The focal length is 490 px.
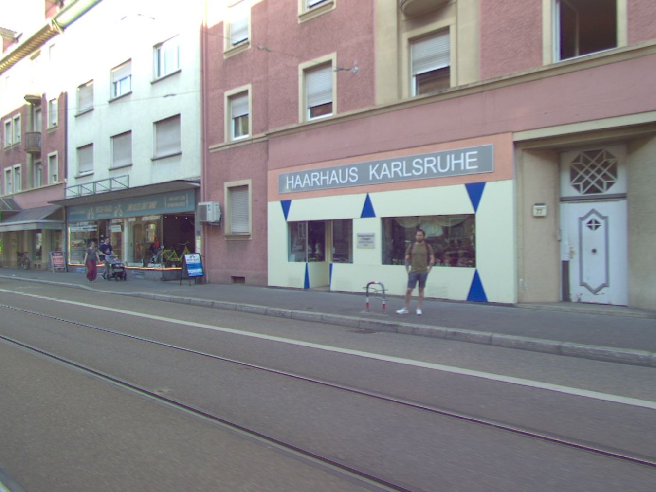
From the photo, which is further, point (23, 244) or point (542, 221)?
point (23, 244)

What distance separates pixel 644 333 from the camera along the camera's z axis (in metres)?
7.73

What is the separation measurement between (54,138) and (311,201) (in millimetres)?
20884

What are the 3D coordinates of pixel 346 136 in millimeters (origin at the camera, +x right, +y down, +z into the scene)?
(509, -2977, 13579)

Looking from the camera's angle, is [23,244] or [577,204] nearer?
[577,204]

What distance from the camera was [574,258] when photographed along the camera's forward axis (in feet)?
34.6

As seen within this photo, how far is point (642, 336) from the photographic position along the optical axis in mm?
7554

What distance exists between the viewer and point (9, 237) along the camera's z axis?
112 feet

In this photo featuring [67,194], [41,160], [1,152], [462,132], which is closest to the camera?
[462,132]

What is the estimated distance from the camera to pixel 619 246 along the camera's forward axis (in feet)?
32.8

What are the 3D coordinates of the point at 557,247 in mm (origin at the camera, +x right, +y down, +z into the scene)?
(4974, 40, 10543)

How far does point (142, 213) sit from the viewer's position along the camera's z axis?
21.1 metres

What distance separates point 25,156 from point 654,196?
1343 inches

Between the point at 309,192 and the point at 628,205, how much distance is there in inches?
319

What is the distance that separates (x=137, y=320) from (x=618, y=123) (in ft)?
34.1

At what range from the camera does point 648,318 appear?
29.3ft

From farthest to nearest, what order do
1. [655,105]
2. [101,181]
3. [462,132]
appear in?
[101,181]
[462,132]
[655,105]

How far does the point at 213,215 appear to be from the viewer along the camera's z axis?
56.4 ft

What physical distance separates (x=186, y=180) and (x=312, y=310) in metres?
10.1

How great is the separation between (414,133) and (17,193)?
3085 cm

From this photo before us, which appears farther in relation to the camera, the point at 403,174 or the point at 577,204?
the point at 403,174

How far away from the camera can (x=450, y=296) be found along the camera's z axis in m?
11.5

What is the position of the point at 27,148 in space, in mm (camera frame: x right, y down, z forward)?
(-18423, -5829, 29622)
